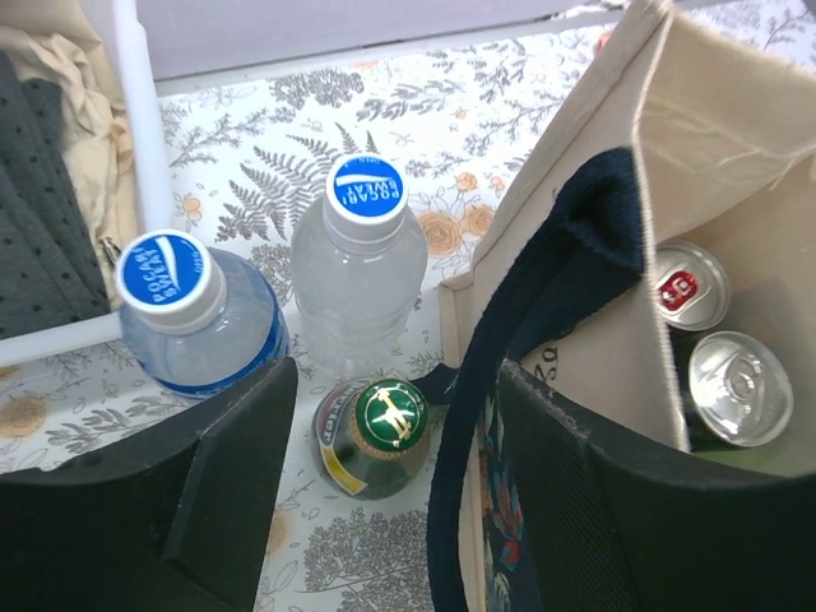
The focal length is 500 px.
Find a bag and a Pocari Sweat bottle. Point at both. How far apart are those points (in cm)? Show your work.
Bag: at (684, 134), depth ≈ 18.3 cm
Pocari Sweat bottle: at (199, 315), depth ≈ 16.7 cm
Offset in the image plane ≈ 18.5 cm
Depth offset = 18.3 - 16.7 = 1.6 cm
Distance = √(offset in the image plane² + depth offset²) = √(18.5² + 1.6²) = 18.6 cm
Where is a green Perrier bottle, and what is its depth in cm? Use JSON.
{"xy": [372, 440], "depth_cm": 17.1}
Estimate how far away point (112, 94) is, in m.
0.37
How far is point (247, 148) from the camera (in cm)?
41.1
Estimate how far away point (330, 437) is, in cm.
22.5
